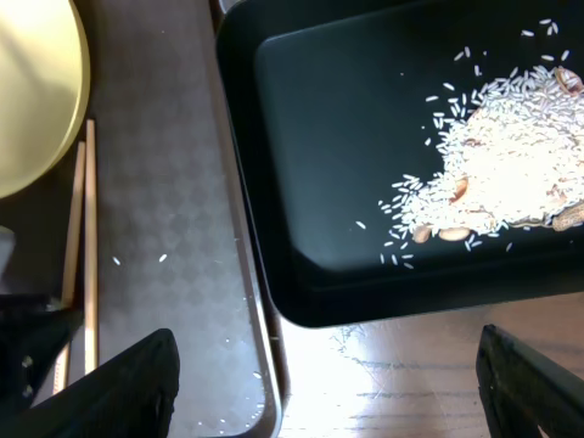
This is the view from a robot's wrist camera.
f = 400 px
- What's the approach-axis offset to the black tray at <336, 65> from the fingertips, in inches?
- around 7.4 inches
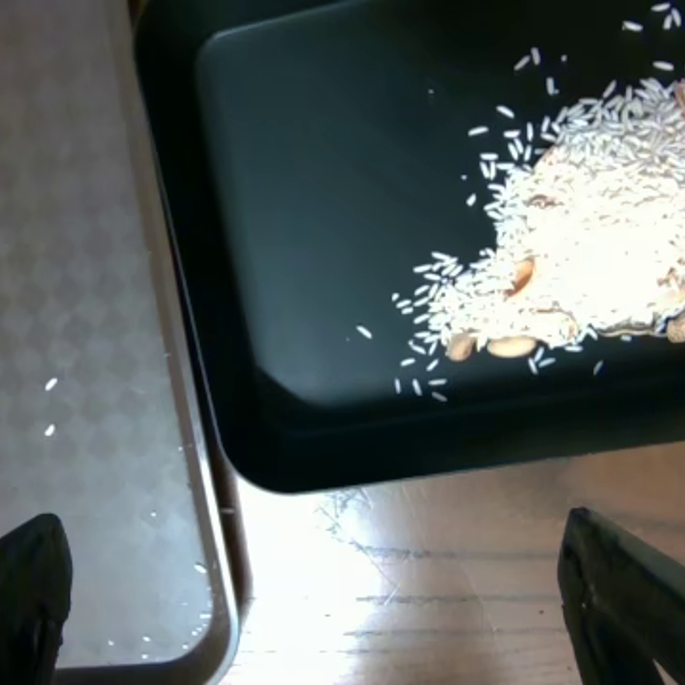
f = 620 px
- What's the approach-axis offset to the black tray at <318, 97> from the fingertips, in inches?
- around 7.3 inches
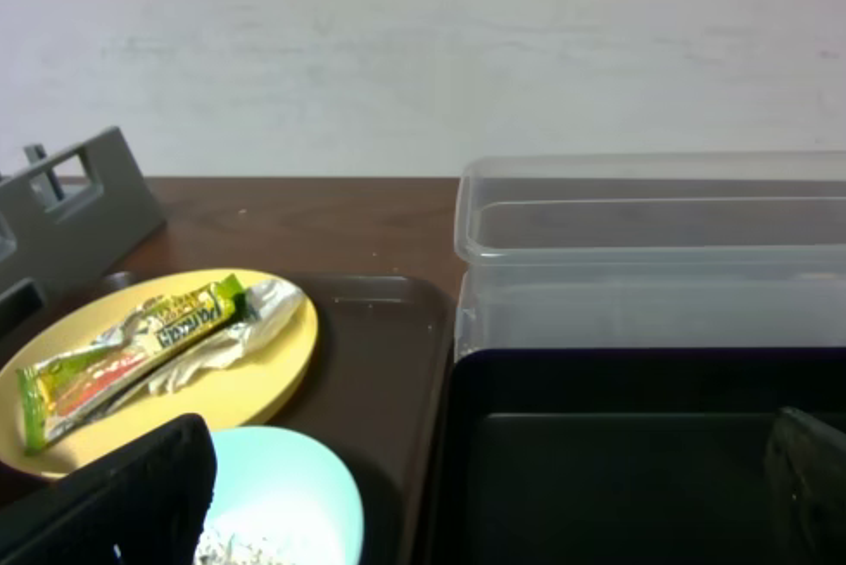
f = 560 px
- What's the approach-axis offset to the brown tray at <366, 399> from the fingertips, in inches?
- around 7.7 inches
